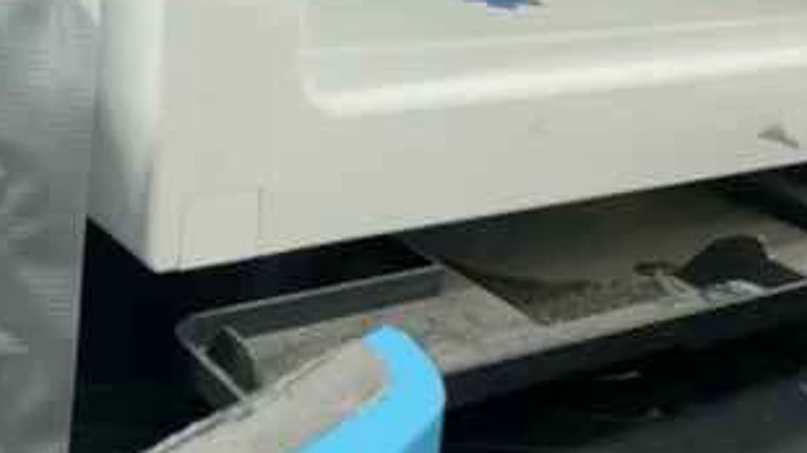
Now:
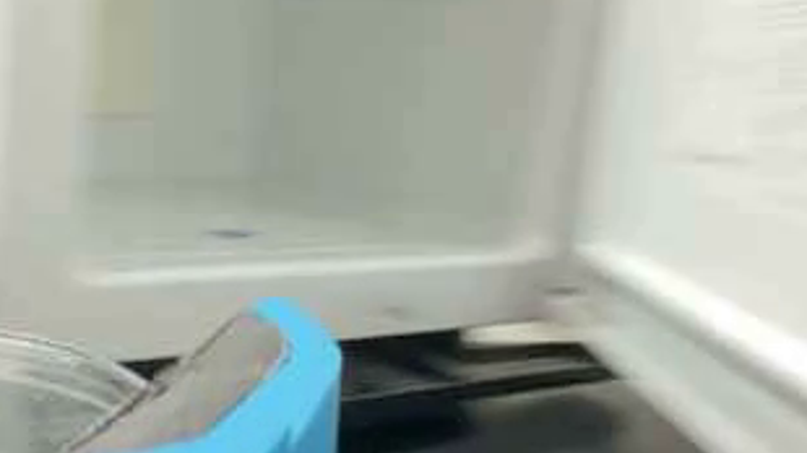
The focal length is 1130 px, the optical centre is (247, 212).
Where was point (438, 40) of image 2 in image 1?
out of view
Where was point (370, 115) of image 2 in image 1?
out of view
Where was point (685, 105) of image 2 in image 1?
out of view
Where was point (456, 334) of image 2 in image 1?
out of view
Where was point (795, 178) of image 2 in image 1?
out of view
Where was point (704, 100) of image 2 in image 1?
out of view
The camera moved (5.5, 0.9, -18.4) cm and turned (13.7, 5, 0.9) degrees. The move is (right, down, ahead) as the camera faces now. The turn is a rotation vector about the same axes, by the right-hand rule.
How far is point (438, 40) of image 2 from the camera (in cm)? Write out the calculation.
Same point in image 1: out of view, so can't triangulate
Estimated depth ≈ 62.6 cm
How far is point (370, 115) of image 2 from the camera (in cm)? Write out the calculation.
Same point in image 1: out of view, so can't triangulate
Estimated depth ≈ 66.6 cm
